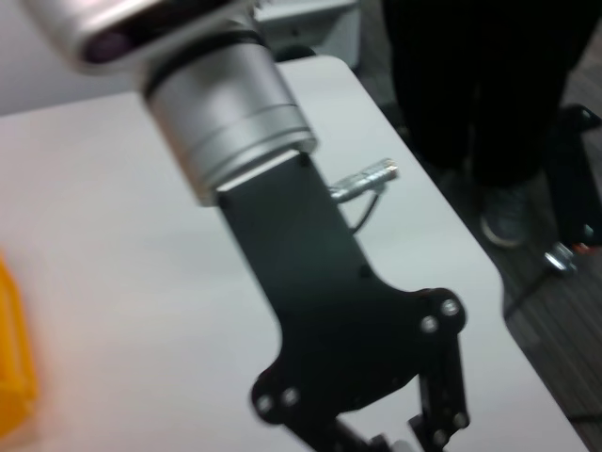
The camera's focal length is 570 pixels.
**Question:** point x=387, y=406 vs point x=277, y=215, which is further away
**Answer:** Point x=387, y=406

**Question:** What's the depth of point x=301, y=424 in this frame in inches? Roughly is fine.
**Answer:** 6 inches

**Question:** farther from camera: point x=542, y=271 than point x=190, y=283? Return a boolean.
**Answer:** True

**Question:** What's the depth of point x=433, y=186 in this frame in inches? Roughly is fine.
**Answer:** 22 inches

**Question:** Quick one: depth of point x=166, y=273 in inches? Roughly is fine.
**Answer:** 19 inches

**Question:** Kindly provide the distance between point x=542, y=271 and point x=190, y=283. Report lengths in inches. Roughly is fine.
**Answer:** 53 inches

